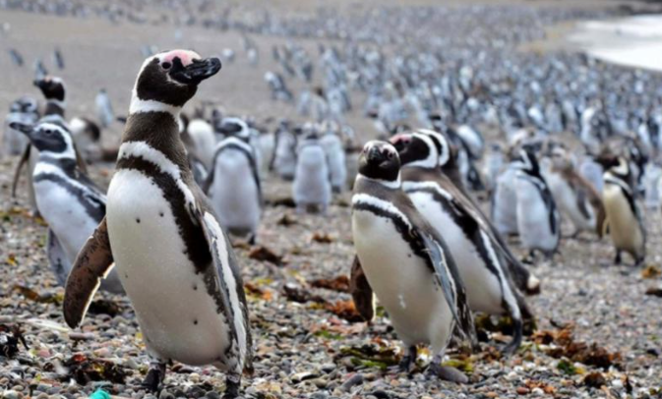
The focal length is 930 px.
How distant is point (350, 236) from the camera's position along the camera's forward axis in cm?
1009

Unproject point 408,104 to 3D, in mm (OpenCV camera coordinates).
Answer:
(2246, -2744, 26984)

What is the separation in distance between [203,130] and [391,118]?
1214 centimetres

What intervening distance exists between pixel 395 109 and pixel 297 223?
14.5 meters

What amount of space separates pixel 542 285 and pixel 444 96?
62.3ft

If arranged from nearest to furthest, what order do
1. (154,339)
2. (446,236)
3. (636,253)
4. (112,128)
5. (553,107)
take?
1. (154,339)
2. (446,236)
3. (636,253)
4. (112,128)
5. (553,107)

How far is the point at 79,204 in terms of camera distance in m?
5.49

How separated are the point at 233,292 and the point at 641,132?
798 inches

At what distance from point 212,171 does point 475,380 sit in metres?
4.66

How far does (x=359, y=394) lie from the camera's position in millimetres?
4035

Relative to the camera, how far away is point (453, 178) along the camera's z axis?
244 inches

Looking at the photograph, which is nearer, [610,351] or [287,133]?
[610,351]

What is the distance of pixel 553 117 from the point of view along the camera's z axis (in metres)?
25.2

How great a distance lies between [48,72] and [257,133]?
12.7m

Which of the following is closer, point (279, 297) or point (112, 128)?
point (279, 297)

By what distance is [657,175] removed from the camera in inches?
600

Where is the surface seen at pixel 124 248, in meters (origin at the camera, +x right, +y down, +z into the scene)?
(-0.75, 0.18, 3.40)

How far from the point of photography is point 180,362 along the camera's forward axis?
364cm

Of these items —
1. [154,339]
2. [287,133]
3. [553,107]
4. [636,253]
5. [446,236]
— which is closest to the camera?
[154,339]

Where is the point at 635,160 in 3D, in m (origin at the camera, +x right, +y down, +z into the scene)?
(5.54, -0.71, 16.97)

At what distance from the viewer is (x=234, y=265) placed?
3.60 metres

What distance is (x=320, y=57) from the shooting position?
38688mm
